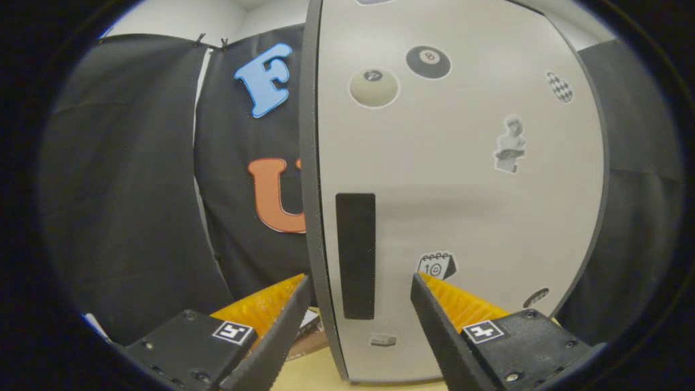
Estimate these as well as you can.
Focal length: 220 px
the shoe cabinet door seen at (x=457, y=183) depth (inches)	7.1
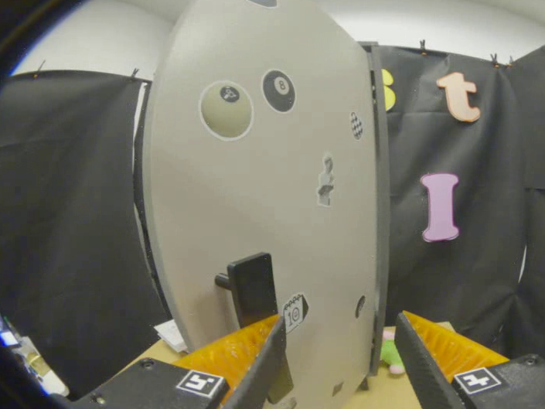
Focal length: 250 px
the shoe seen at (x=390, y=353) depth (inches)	20.8
